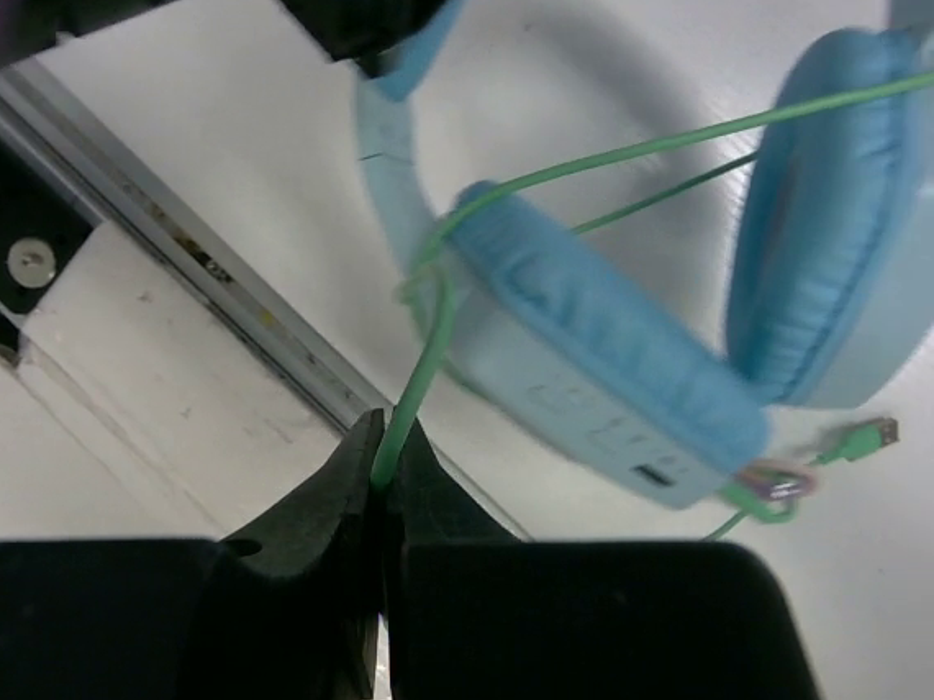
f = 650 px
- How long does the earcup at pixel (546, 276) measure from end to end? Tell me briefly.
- Roughly 11.9cm.
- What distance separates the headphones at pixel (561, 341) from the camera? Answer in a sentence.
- I'd say 18.1cm.
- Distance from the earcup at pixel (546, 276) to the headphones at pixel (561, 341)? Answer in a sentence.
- That's roughly 1.9cm.
